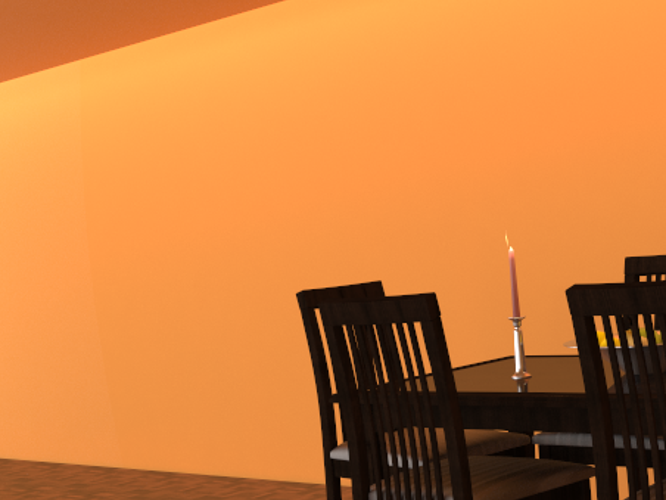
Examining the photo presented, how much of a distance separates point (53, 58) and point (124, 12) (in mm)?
846

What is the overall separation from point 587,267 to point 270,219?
1.41 meters

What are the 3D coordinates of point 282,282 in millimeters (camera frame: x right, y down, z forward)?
(-197, 126, 5038)

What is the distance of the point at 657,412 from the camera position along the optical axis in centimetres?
241

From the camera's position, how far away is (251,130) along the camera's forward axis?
5.10 metres

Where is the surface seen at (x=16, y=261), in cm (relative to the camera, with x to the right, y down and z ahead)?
(-152, 6, 626)

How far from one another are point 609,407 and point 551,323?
1.99 meters

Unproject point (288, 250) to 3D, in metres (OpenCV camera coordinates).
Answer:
(-0.17, 0.00, 5.01)

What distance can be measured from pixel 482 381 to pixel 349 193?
1.97 meters

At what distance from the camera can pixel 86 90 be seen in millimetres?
5788

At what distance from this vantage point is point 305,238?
16.2 ft

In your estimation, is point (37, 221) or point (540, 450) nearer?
point (540, 450)

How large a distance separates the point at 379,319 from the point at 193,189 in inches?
116

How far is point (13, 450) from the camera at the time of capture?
21.0 feet

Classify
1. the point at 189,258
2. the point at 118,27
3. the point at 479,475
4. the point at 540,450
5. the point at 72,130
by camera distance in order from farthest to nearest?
the point at 72,130
the point at 189,258
the point at 118,27
the point at 540,450
the point at 479,475

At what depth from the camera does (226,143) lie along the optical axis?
17.1 feet

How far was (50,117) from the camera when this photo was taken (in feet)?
19.6

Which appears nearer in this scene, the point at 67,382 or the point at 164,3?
the point at 164,3

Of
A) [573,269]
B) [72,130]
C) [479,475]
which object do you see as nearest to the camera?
[479,475]

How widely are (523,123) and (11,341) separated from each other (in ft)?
10.3

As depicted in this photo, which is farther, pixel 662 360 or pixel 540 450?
pixel 540 450

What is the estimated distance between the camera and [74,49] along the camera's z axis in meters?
4.86

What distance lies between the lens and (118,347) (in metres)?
5.76
